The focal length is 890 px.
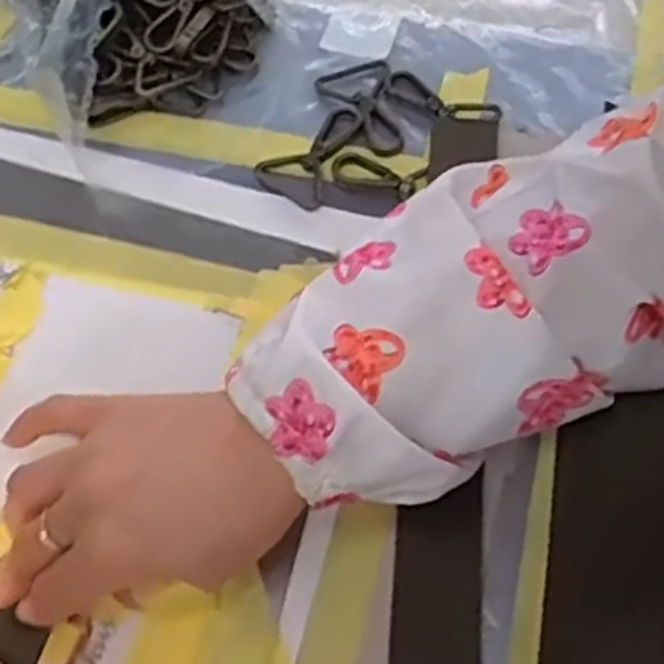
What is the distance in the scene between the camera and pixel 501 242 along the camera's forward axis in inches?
13.16

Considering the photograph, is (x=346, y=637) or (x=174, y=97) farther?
(x=174, y=97)

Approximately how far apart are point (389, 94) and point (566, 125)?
0.096m

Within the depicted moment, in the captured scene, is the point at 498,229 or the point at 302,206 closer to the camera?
the point at 498,229

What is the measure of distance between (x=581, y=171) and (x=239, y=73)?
235mm

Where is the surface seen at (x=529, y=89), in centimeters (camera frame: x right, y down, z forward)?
(10.6, -13.0, 46.8)

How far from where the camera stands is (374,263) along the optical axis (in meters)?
0.340

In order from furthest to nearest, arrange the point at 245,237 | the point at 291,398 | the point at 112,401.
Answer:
the point at 245,237, the point at 112,401, the point at 291,398

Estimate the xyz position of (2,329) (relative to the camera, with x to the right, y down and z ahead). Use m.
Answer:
(-0.155, -0.002, 0.428)

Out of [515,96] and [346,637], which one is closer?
[346,637]

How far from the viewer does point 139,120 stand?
476 mm

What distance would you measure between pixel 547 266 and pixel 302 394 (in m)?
0.099

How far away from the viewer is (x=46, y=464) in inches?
13.55

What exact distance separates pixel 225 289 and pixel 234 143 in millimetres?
89

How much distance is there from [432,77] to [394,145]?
5.2cm

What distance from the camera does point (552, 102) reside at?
0.462 meters

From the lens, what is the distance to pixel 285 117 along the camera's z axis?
477 mm

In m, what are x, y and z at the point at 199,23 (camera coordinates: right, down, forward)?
(-0.074, -0.170, 0.482)

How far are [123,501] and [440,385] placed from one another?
11.8cm

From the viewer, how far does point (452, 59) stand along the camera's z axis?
1.590ft

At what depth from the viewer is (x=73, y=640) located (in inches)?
14.23

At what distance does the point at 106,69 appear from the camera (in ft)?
1.555

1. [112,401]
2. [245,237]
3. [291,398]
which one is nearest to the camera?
[291,398]
